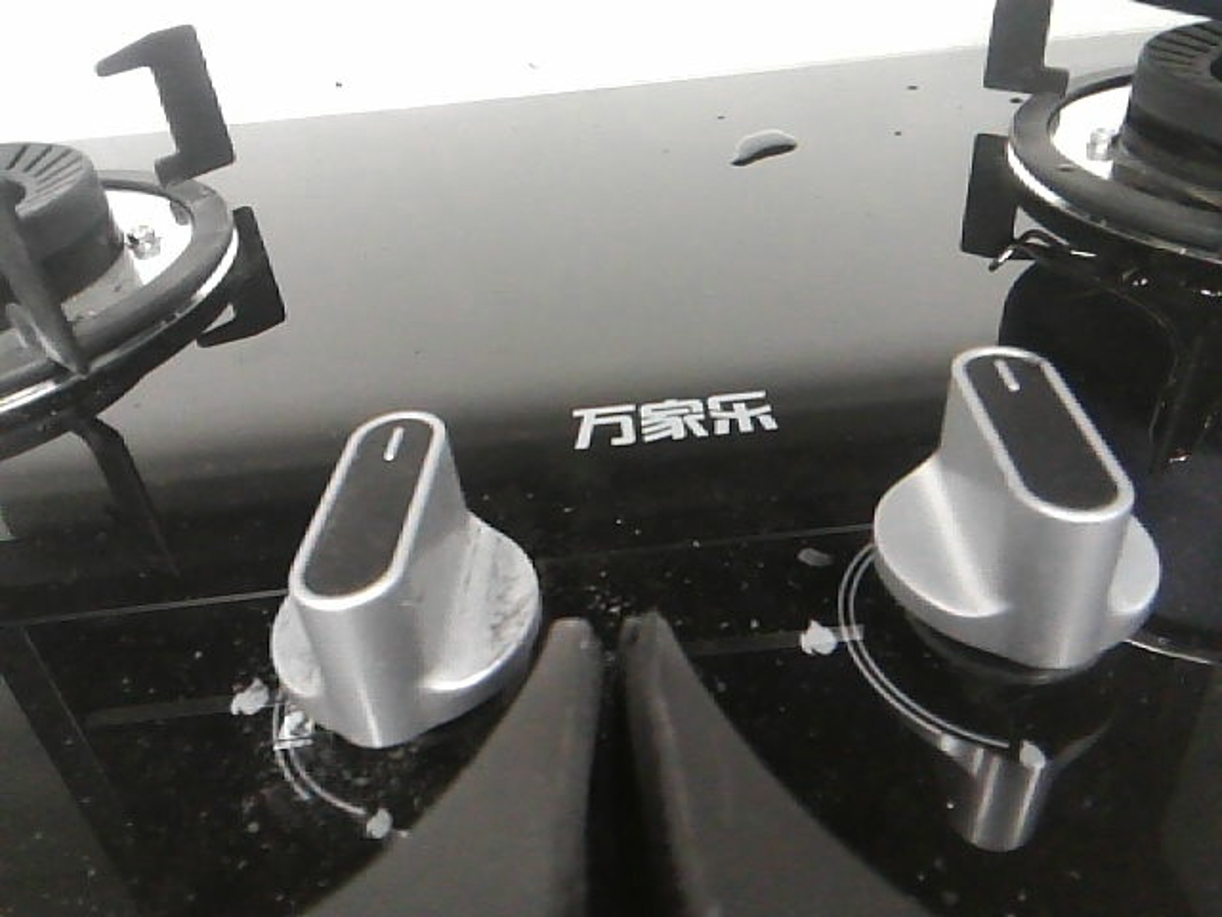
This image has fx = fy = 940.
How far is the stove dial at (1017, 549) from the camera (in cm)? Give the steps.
Actual span ≈ 4.1 cm
Opposite edges: (968, 644), (1087, 418)
Apparent span = √((1087 - 968)² + (644 - 418)²) = 255 px
Depth = focal length · actual span / apparent span = 940 · 4.1 / 255 = 15.1 cm
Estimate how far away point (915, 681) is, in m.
0.159
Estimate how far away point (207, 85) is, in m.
0.348
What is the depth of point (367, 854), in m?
0.142
